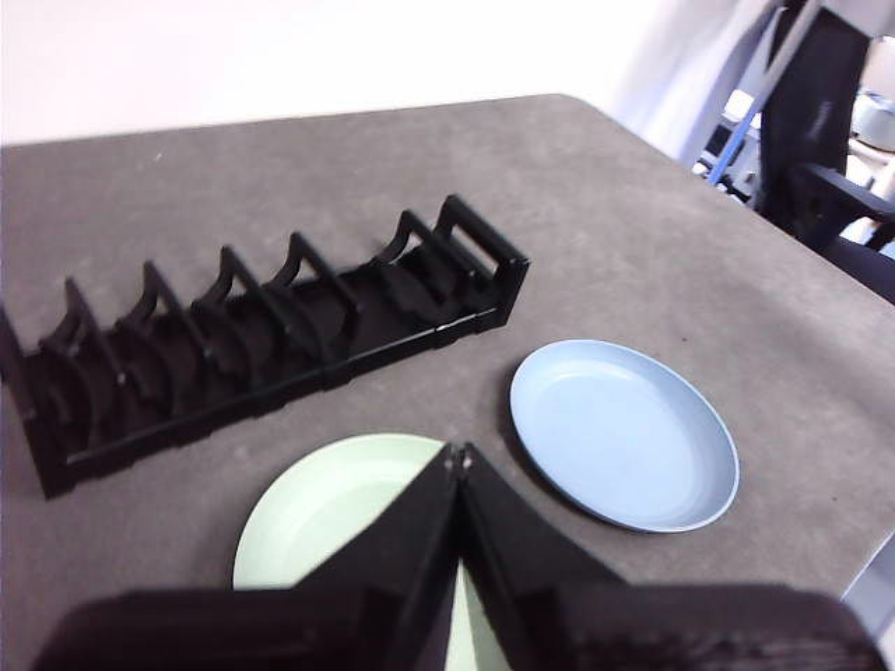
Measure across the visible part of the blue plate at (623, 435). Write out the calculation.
True span ≈ 20.1 cm
Edges: (516, 370), (730, 505)
Span in pixels = √((730 - 516)² + (505 - 370)²) = 253 px
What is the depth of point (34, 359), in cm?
43.2
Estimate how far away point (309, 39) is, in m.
0.772
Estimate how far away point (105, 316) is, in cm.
50.9
